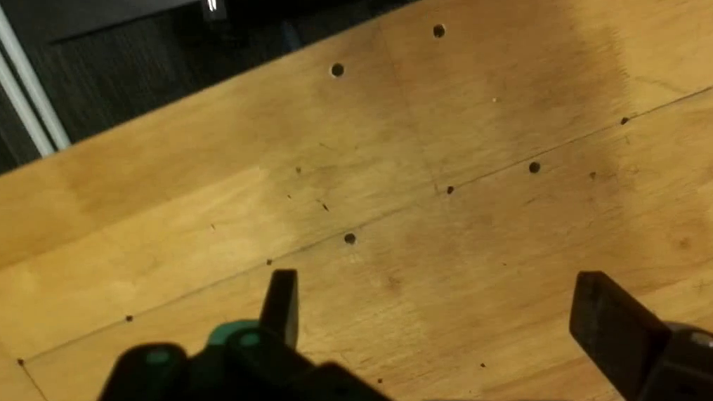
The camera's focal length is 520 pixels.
Distance from the surface at x=197, y=173 to the surface at x=555, y=121 in cm?
28.6

Report the depth value at the surface at x=286, y=81. Give it in cm.
39.4

From this vantage point, how far off is the surface at x=1, y=357 in cm?
42.8

I want to know how far the surface at x=84, y=333 is from the camera. Give it in cm.
42.8

Not the pixel distance, the real one: how far is the surface at x=78, y=208 from the surface at x=118, y=306 in cm?
8.8

dist the surface at x=1, y=357 to the surface at x=286, y=81 in cm?
33.9

In this image, is the surface at x=118, y=306 over 70 centimetres away from the camera? Answer yes or no.
no

